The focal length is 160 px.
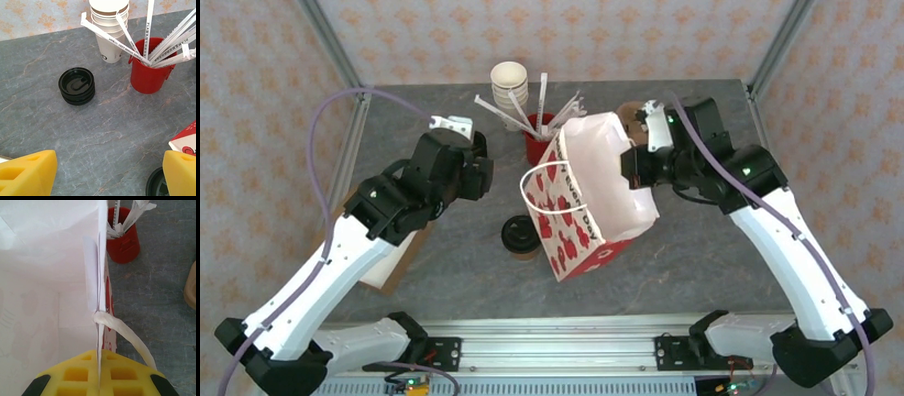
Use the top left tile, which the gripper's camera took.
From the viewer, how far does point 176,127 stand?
15.14 inches

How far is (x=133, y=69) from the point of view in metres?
0.39

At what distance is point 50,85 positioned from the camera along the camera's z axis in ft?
1.57

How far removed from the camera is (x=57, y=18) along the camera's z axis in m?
0.55

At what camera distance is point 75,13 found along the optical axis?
54.6 cm

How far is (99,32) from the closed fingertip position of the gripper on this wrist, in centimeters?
22.7

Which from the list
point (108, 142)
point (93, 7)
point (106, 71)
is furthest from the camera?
point (106, 71)

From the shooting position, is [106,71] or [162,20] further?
[162,20]

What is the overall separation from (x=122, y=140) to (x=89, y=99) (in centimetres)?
13.2

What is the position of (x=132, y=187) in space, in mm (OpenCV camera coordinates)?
(75, 193, 338)

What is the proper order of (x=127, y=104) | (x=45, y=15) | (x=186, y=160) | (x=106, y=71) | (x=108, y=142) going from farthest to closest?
(x=45, y=15), (x=106, y=71), (x=127, y=104), (x=108, y=142), (x=186, y=160)

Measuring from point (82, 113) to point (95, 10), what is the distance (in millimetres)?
247

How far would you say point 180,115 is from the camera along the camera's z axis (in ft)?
1.30

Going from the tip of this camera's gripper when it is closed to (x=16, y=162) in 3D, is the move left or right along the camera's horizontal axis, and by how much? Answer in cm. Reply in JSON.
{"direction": "left", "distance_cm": 4.5}

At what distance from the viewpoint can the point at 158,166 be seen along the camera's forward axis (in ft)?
1.15

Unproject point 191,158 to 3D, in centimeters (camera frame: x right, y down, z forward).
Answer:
(4.6, 3.0, 7.6)

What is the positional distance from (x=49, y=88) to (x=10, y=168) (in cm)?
41.8

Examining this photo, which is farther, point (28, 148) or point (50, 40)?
point (50, 40)

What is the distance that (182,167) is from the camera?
0.07 metres

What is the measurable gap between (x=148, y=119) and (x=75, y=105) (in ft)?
0.64

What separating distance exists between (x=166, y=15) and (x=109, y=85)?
1.188 ft

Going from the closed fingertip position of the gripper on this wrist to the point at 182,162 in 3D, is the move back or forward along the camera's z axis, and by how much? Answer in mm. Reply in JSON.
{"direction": "back", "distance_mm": 21}

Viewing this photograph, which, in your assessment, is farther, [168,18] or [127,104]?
[168,18]

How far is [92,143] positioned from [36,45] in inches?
15.28

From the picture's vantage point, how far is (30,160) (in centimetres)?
7.9

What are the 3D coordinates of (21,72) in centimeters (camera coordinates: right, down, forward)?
(-23.9, -7.8, 51.2)

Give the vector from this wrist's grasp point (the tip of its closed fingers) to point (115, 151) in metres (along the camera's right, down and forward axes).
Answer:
(0.033, 0.092, 0.283)
